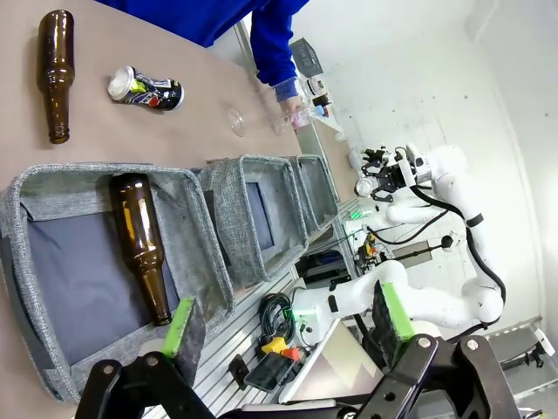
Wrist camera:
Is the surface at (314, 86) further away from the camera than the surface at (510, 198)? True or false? false
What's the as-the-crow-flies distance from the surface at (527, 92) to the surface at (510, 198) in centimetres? 125 cm
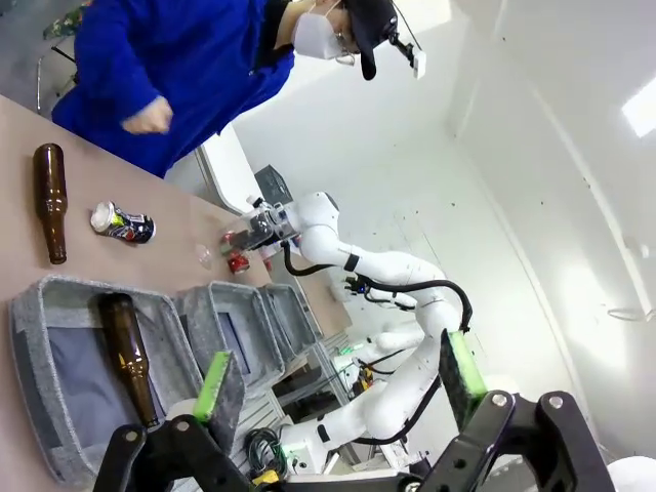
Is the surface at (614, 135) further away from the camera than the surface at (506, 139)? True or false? false
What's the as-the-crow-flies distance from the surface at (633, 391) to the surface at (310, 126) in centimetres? 359 cm
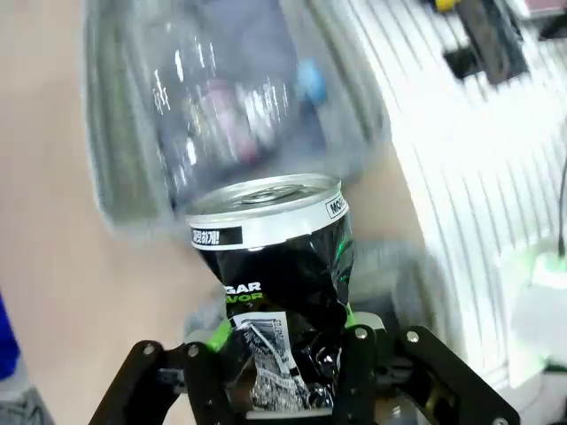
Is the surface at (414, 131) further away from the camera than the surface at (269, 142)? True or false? true
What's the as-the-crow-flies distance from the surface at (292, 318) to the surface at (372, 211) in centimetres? 21 cm
